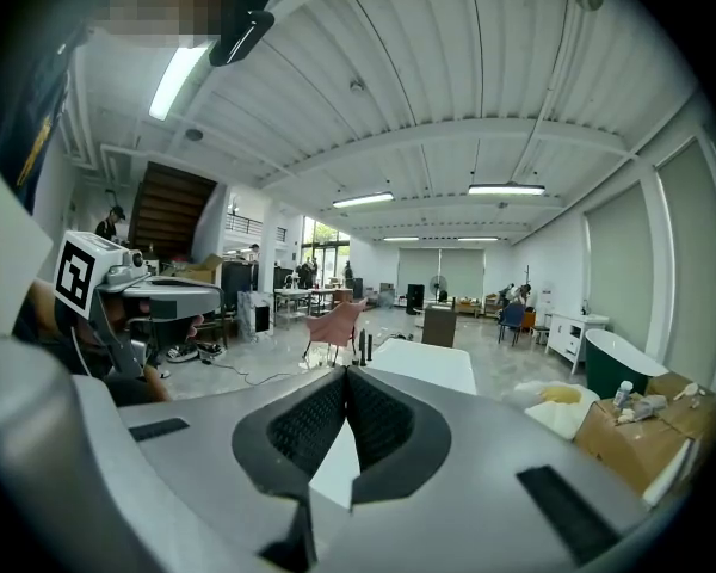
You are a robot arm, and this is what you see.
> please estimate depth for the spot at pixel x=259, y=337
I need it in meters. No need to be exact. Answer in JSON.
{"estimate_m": 2.8}
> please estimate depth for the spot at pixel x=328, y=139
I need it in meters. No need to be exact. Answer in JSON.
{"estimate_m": 1.9}
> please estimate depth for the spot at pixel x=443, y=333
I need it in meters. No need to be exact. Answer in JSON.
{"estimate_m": 2.5}
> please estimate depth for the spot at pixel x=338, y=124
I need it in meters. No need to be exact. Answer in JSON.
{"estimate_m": 1.7}
